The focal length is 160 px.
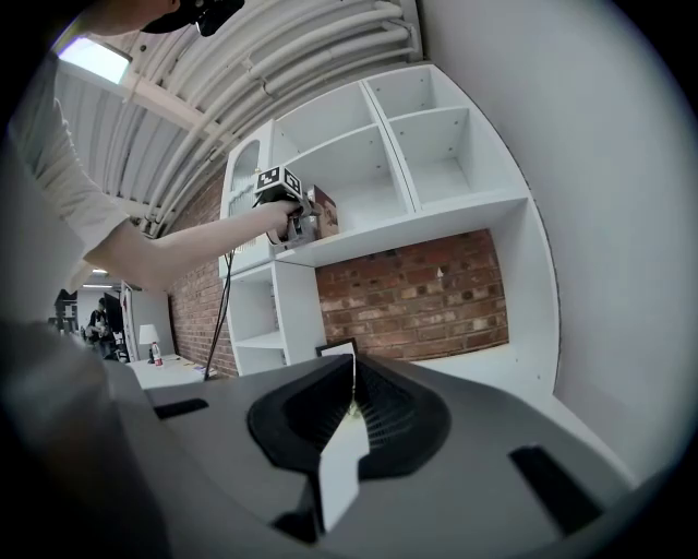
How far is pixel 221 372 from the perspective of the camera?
1046mm

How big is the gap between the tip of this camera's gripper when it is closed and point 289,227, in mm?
310

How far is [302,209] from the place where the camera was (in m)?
0.346

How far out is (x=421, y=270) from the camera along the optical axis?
612 millimetres

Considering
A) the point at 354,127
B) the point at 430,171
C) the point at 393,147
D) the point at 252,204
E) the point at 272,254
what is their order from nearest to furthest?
1. the point at 393,147
2. the point at 272,254
3. the point at 252,204
4. the point at 430,171
5. the point at 354,127

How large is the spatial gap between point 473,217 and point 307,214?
437 millimetres

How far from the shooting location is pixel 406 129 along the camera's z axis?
1.302ft

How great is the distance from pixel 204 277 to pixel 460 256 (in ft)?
5.901

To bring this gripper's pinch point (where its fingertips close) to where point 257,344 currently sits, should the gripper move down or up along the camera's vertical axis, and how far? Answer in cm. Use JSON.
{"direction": "down", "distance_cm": 17.7}

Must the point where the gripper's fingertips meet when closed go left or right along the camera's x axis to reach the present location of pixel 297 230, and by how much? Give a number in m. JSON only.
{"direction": "left", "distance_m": 0.114}

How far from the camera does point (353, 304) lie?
69.1 cm

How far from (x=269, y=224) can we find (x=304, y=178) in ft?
1.254

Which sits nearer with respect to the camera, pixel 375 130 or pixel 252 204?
pixel 375 130

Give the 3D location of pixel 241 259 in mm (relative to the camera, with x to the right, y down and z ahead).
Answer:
(-369, -51, 489)

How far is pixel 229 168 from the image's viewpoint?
587 mm

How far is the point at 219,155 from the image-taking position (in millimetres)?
1103

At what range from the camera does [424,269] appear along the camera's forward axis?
1.998 ft

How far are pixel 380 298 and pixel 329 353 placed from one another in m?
0.286

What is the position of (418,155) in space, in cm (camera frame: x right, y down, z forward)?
(24.9, -44.9, 51.8)

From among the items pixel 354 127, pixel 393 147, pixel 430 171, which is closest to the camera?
pixel 393 147

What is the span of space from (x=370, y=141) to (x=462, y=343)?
79.4 cm

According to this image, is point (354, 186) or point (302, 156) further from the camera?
point (354, 186)

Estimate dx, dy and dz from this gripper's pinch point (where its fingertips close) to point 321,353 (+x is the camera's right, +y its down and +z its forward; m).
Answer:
(-0.102, 0.224, 0.436)

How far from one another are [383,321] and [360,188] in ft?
1.827

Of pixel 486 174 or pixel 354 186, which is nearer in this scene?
pixel 486 174

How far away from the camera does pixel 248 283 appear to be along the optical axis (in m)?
0.632

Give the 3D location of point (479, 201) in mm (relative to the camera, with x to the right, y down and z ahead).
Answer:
(284, -164, 297)
